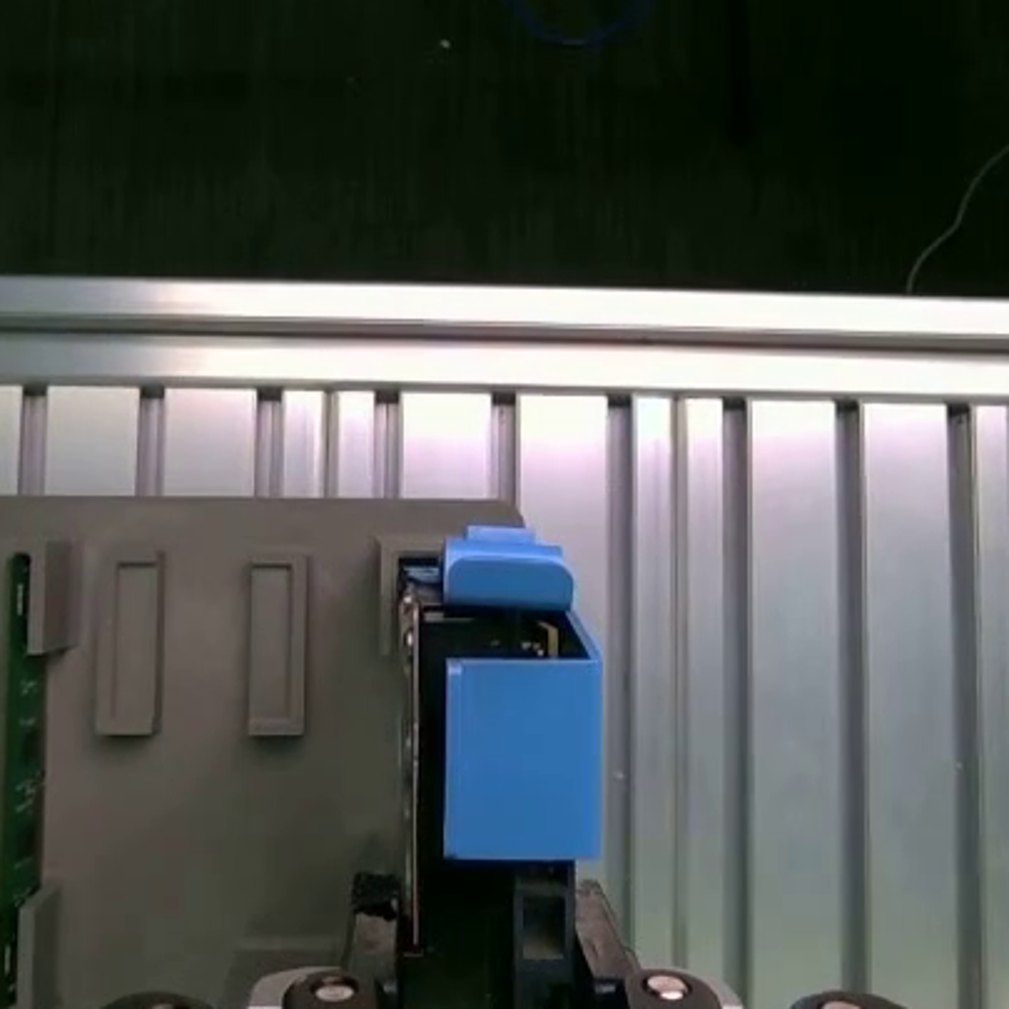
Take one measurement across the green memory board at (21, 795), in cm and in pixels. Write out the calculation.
True size ≈ 12.9 cm
Opposite edges: (14, 1003), (30, 572)
Size in the image = √((30 - 14)² + (1003 - 572)²) = 431 px
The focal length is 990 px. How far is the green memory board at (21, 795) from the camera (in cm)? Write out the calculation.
Distance from the camera = focal length · true size / size in the image = 990 · 12.9 / 431 = 29.6 cm
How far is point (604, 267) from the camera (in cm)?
115.4
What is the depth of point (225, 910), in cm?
31.2
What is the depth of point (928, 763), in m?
0.332
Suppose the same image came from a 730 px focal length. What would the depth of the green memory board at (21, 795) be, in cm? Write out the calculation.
Distance from the camera = focal length · true size / size in the image = 730 · 12.9 / 431 = 21.8 cm
